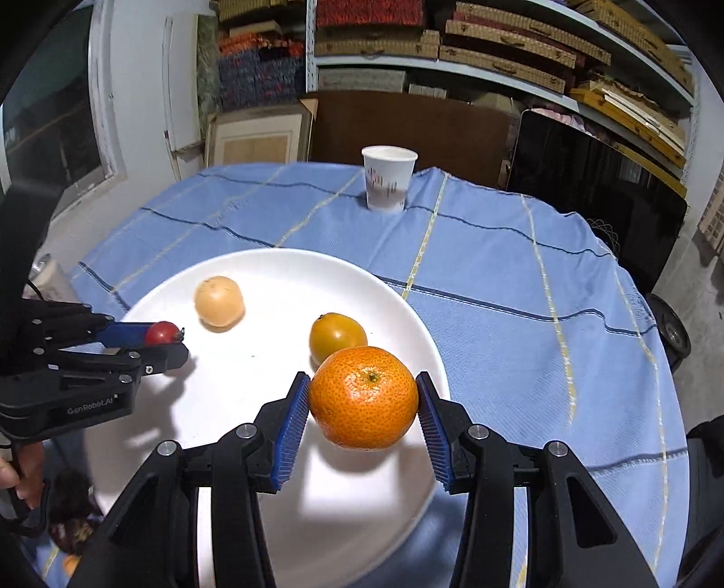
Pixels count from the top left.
Prompt: What's farther from the viewpoint: the paper cup or the orange located at (x=363, y=392)?
Response: The paper cup is farther.

Prompt: Distance from camera: which is greater, the small tan round fruit located at (x=217, y=299) or the white plate?
Response: The small tan round fruit, by depth.

Prompt: Please work out how wide the orange located at (x=363, y=392) is. Measure in cm.
Response: It's about 4.4 cm across.

Prompt: If you stretched a string from the paper cup located at (x=388, y=166) straight to the orange located at (x=363, y=392), how long would it be? Measure in cm.
Response: Around 29.6 cm.

Prompt: What is the true 3D distance from the small tan round fruit located at (x=217, y=299) to the white plate located at (x=345, y=509)? Measure in cm.
Response: ~16.9 cm

